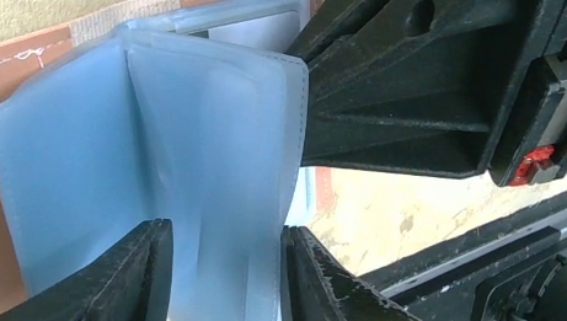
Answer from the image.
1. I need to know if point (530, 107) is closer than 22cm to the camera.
Yep.
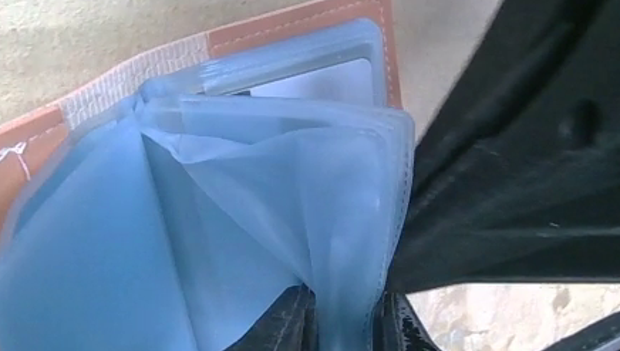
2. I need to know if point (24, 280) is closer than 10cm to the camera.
Nope.
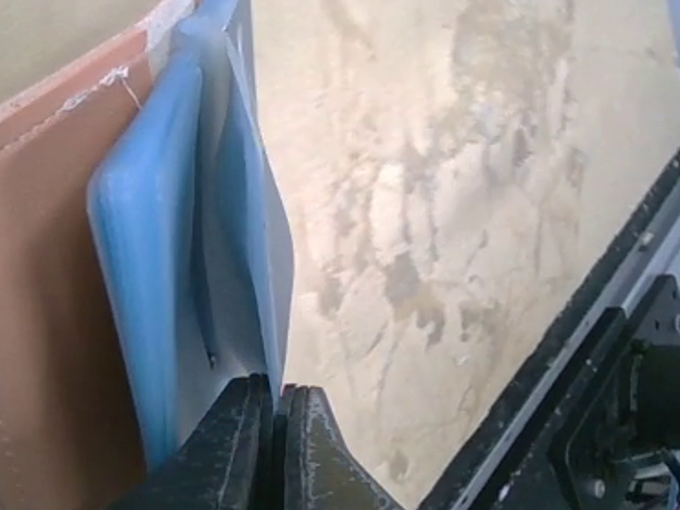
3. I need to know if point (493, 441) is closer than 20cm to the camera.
Nope.
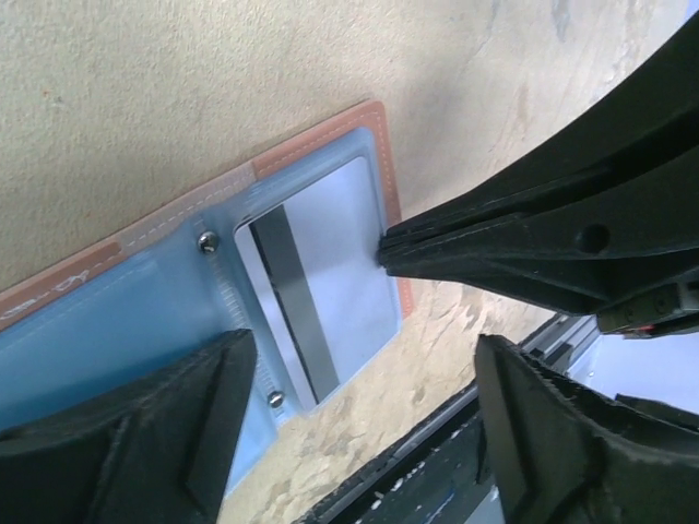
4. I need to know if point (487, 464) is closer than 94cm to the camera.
Yep.
